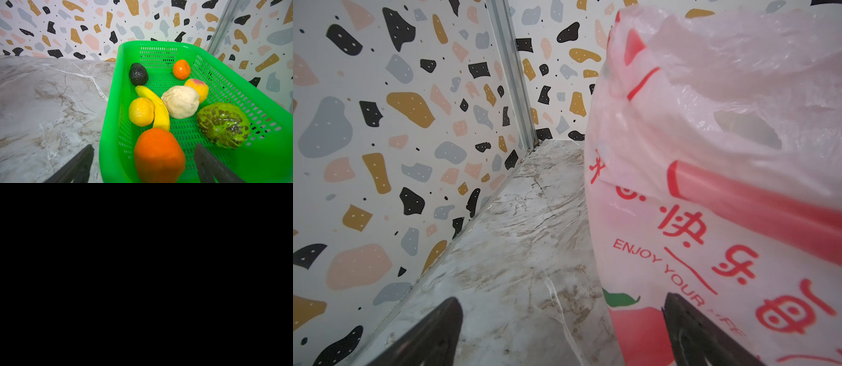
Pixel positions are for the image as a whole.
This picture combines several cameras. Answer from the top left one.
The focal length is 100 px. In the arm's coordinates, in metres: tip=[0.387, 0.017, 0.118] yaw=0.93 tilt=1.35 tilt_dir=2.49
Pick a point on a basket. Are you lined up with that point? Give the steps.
Basket: at (107, 111)
Where the gripper would land, going straight down: (140, 166)
Offset right in the picture ≈ -0.045 m
Offset up in the picture ≈ 0.046 m
Picture right, in the arm's axes = (cos(yaw), sin(yaw)) = (cos(0.93), sin(0.93)) = (0.598, 0.802)
Picture up, in the arm's axes = (-sin(yaw), cos(yaw)) = (-0.802, 0.598)
Move = offset right × picture right + offset up × picture up = -0.045 × (0.598, 0.802) + 0.046 × (-0.802, 0.598) = (-0.064, -0.009) m
Target = tip + move = (0.387, 0.017) + (-0.064, -0.009) = (0.323, 0.008) m
Length of the move = √((-0.064)² + (-0.009)²) = 0.065 m
Lined up (within 0.02 m)? 0.065 ≥ 0.02, so no
